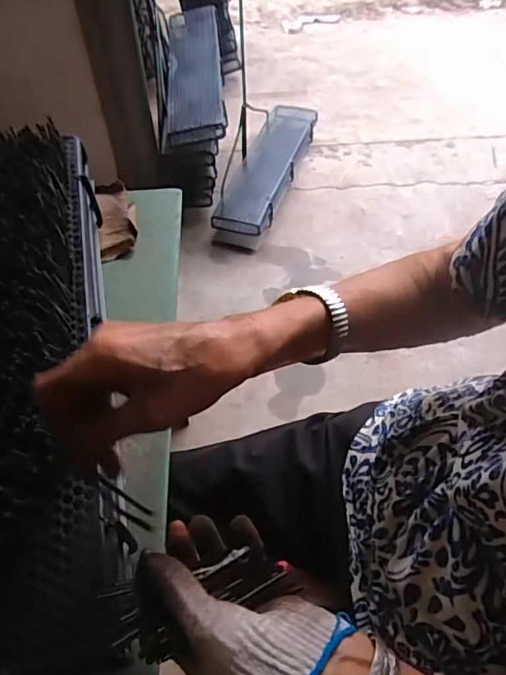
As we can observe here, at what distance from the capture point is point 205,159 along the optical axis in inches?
57.64

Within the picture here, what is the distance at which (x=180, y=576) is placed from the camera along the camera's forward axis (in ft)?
0.96

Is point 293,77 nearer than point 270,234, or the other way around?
point 270,234

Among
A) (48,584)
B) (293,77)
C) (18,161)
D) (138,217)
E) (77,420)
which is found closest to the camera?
(77,420)

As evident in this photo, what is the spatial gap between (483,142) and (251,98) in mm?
936

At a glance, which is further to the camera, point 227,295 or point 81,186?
point 227,295

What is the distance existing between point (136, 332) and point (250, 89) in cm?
225.7

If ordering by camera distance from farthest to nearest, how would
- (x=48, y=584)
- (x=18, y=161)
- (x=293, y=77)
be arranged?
(x=293, y=77)
(x=18, y=161)
(x=48, y=584)

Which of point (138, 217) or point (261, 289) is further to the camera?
point (261, 289)

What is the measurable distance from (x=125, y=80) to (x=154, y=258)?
3.313 feet

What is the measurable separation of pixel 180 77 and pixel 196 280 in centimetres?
62.4

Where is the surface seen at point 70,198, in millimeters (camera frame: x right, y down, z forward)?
(-214, -160, 581)

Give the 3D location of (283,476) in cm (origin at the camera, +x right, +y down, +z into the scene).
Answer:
(3.2, 15.2, 52.6)

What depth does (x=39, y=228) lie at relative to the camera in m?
0.51

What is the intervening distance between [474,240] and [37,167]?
1.559 feet

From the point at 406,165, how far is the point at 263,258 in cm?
64.9

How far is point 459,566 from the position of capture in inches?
13.03

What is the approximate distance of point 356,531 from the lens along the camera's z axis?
46.5 cm

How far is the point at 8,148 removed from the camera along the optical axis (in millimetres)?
592

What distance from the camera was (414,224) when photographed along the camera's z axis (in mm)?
1636

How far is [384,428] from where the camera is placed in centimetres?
50.6

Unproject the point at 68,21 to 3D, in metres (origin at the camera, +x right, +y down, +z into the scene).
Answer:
(-0.446, -0.748, 1.242)

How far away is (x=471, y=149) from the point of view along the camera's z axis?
181.1cm
